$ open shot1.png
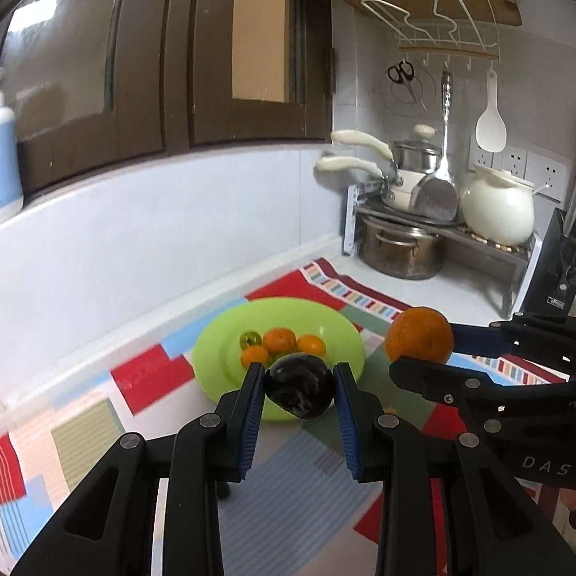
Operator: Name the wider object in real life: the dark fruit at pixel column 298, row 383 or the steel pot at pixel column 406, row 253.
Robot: steel pot
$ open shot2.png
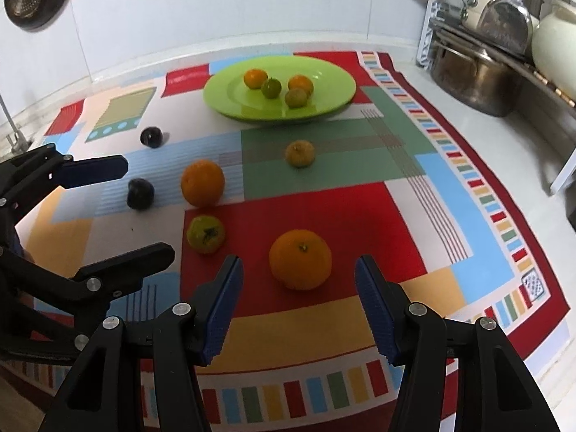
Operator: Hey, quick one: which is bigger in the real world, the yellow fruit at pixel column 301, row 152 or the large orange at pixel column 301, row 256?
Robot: large orange
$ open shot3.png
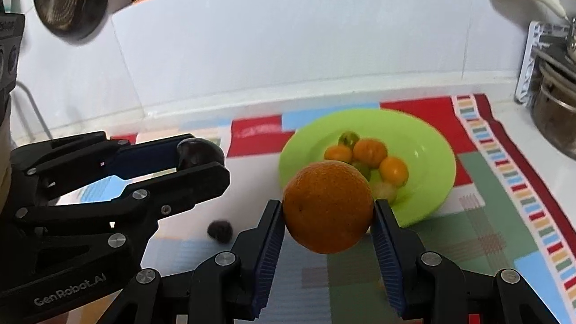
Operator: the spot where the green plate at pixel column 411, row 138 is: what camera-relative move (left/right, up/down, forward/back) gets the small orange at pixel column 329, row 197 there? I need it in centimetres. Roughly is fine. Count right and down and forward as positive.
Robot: (+12, -2, +27)
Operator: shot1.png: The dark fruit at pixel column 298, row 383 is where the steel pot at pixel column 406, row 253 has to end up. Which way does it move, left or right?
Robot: left
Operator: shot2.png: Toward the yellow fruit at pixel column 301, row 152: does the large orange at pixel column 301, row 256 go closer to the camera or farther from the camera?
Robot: farther
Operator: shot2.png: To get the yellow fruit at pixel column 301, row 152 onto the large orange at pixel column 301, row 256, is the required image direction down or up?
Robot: down
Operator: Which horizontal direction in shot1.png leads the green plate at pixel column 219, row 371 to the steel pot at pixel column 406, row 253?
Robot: right
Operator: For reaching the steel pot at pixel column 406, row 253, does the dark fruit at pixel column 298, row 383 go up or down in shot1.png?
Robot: up
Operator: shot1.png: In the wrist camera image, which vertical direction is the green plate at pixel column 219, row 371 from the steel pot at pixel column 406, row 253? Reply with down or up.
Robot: down
